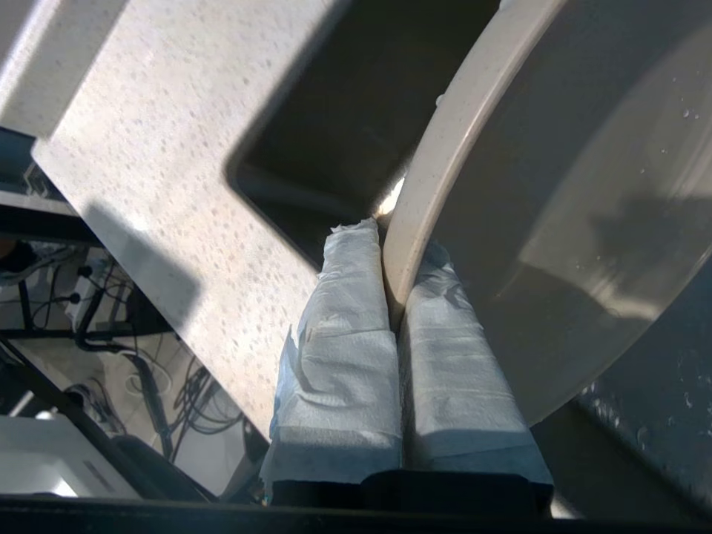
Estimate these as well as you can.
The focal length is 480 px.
**Question:** the spot at pixel column 173, row 99 further from lens than the spot at pixel column 328, row 189
Format: JSON
**Answer:** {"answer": false}

**Question:** Tell me if the spot at pixel column 374, row 137 is farther away than the spot at pixel column 297, row 229. Format: JSON
**Answer:** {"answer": true}

**Question:** I want to know how far the spot at pixel column 188, row 414 is from the camera. Use centimetres. Format: JSON
**Answer:** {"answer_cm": 136.4}

**Question:** The spot at pixel column 328, row 189 is how far from the spot at pixel column 256, row 143, in centimetres? Format: JSON
**Answer:** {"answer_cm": 11.1}

**Question:** What distance separates the spot at pixel column 188, row 414 from the spot at pixel column 297, row 229, in centimetres? Format: JSON
**Answer:** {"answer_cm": 121.0}

**Question:** What's the camera depth reading for the spot at pixel column 256, row 143, in centimetres? Format: JSON
**Answer:** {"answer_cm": 32.2}

**Question:** How far does the spot at pixel column 664, row 406 lie from the point of view of this shot, in centimetres? Format: JSON
**Answer:** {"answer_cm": 39.4}

